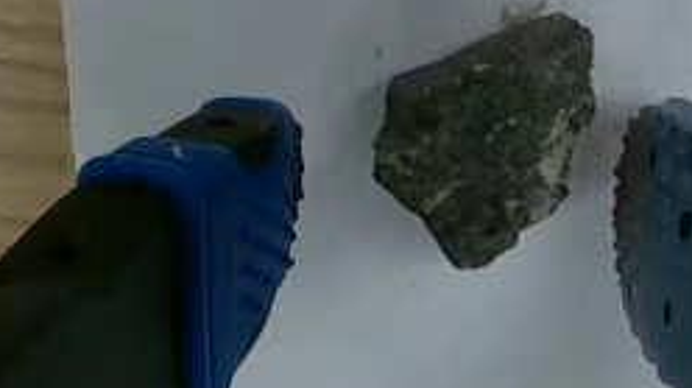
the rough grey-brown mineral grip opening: 0.024 m
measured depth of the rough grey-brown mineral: 0.104 m
